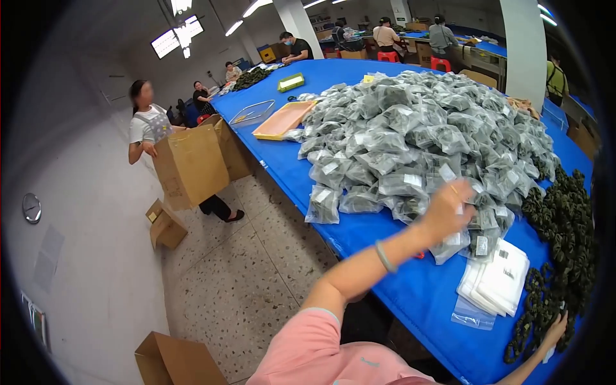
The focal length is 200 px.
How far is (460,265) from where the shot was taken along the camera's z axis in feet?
1.174

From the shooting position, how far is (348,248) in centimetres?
51.0

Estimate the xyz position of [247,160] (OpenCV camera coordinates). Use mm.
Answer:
(-692, -413, 2234)

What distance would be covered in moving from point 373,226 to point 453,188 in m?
0.264

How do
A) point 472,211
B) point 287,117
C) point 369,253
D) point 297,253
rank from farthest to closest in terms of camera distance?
point 297,253 → point 287,117 → point 472,211 → point 369,253

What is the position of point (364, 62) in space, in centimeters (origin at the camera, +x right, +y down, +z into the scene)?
(61.3, -139.6, 167.0)

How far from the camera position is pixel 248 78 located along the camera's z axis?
2.578 metres

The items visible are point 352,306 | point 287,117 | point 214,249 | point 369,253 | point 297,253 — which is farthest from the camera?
point 214,249

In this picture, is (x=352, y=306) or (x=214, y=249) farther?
(x=214, y=249)

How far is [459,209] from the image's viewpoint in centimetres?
38.0

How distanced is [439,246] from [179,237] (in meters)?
2.365

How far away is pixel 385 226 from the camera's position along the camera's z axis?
1.661ft

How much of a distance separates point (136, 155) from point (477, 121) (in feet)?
6.108

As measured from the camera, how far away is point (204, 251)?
180.3 centimetres

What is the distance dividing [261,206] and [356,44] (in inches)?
143.38

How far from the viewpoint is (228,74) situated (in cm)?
442.3

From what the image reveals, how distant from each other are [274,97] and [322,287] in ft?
5.452

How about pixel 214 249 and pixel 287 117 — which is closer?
pixel 287 117

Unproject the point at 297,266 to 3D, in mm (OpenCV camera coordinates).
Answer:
(-66, 515, 1352)

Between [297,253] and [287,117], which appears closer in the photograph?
[287,117]

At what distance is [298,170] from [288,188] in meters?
0.104

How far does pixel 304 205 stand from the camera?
674 mm

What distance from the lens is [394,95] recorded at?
0.524m
